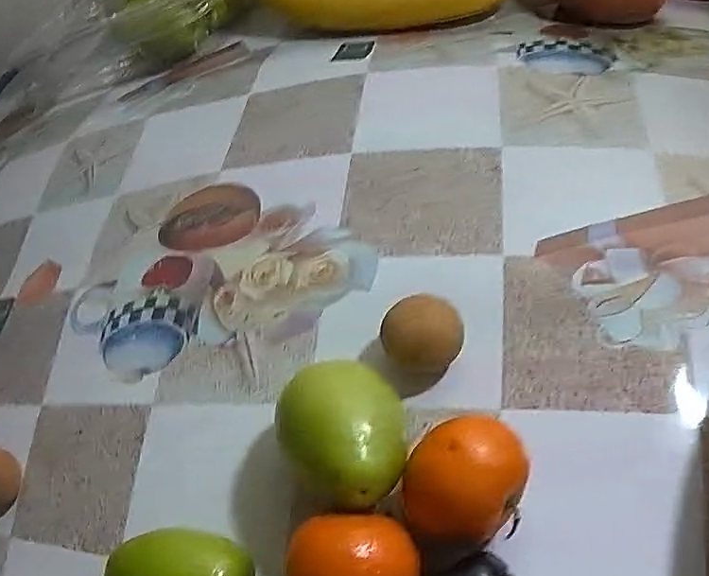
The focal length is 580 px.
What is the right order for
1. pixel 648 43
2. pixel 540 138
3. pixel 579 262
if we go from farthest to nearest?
pixel 648 43
pixel 540 138
pixel 579 262

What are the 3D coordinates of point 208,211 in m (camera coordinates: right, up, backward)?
(-0.069, 0.039, -0.273)

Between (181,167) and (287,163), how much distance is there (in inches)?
2.52

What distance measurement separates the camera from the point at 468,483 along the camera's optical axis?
140mm

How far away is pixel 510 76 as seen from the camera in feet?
0.91

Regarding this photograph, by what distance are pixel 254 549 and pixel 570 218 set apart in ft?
0.56

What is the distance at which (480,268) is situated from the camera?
0.21 meters

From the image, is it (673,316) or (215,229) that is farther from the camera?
(215,229)

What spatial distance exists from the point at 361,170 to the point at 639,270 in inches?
4.97

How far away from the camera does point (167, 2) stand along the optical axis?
1.137ft

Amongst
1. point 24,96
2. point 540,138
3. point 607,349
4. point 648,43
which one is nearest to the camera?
point 607,349

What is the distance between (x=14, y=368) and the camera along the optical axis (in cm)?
25.8

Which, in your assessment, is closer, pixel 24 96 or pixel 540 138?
pixel 540 138

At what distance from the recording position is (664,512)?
0.15m

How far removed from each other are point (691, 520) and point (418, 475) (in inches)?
3.49

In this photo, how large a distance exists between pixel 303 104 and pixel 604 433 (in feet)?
0.73

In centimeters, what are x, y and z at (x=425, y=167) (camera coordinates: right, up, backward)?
(3.0, 5.4, -25.2)

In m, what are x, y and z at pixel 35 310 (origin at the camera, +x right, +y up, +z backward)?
(-0.168, -0.002, -0.275)

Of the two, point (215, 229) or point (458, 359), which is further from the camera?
point (215, 229)

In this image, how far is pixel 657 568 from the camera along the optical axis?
0.459ft

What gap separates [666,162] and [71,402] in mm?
280

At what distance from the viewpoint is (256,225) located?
0.846 feet

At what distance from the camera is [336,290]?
0.23 metres
